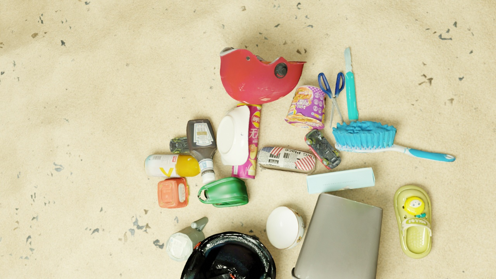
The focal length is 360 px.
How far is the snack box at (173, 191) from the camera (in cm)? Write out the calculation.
Edge pixels: (157, 193), (188, 193)
True size ~ 9.1 cm
Size in the image = 188 - 157 = 31 px
Distance from the camera = focal length * true size / size in the image = 360 * 9.1 / 31 = 105.7 cm
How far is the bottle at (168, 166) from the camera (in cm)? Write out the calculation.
Edge pixels: (144, 166), (199, 166)
True size ~ 16.2 cm
Size in the image = 199 - 144 = 55 px
Distance from the camera = focal length * true size / size in the image = 360 * 16.2 / 55 = 106.0 cm
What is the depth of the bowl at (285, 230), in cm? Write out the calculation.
Edge pixels: (285, 206), (285, 249)
True size ~ 11.8 cm
Size in the image = 249 - 206 = 43 px
Distance from the camera = focal length * true size / size in the image = 360 * 11.8 / 43 = 98.8 cm
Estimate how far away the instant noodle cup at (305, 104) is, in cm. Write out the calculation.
Edge pixels: (305, 85), (305, 128)
True size ~ 11.8 cm
Size in the image = 128 - 85 = 43 px
Distance from the camera = focal length * true size / size in the image = 360 * 11.8 / 43 = 98.8 cm
